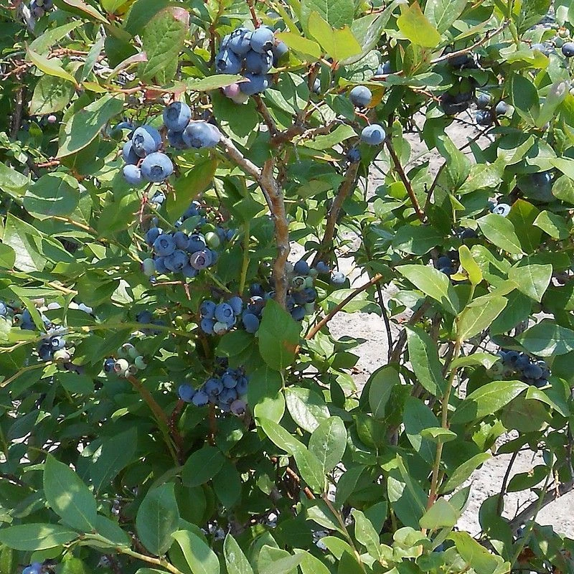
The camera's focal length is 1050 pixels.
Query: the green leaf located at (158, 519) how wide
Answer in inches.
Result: Around 0.9in across.
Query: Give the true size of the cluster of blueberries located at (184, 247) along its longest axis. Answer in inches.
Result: Somewhere around 2.2in.
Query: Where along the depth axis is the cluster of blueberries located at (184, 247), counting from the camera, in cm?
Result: The depth is 59.4cm.
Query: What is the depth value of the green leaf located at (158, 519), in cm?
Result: Maybe 54.0cm.
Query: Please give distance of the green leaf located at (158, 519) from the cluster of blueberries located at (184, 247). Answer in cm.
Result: It comes to 15.2cm.
